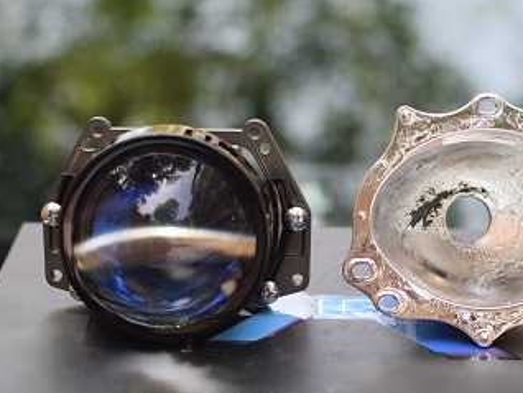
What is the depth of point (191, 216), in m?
0.65
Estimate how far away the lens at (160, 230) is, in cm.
68.9
